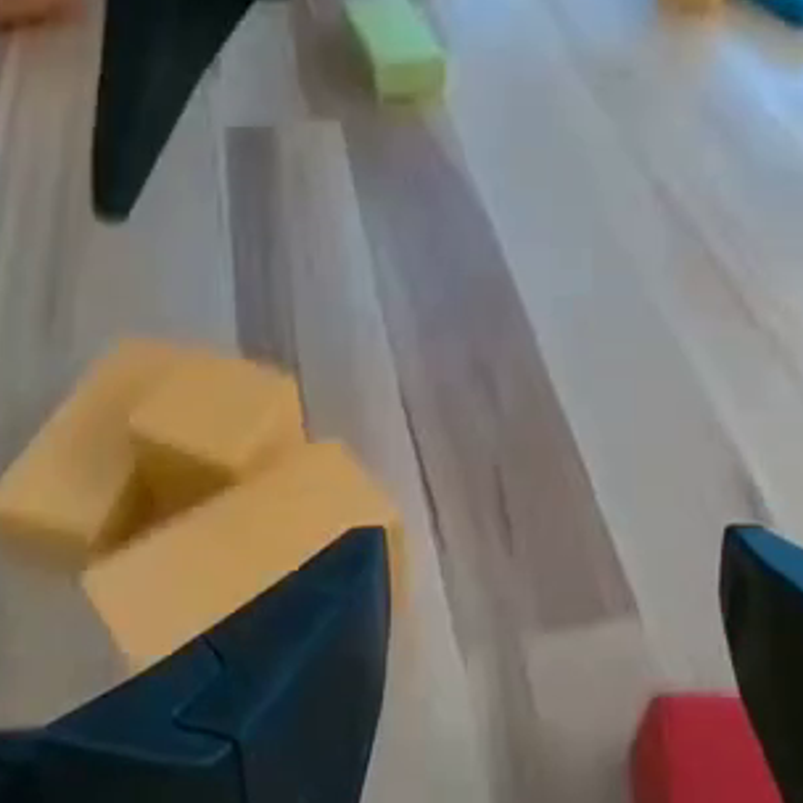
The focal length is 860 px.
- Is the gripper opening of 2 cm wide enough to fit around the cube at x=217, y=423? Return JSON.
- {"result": false}
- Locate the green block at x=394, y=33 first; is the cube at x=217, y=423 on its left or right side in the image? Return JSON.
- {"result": "left"}
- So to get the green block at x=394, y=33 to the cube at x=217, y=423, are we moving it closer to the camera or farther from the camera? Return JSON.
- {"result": "closer"}
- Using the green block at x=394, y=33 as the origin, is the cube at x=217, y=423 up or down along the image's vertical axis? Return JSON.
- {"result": "down"}
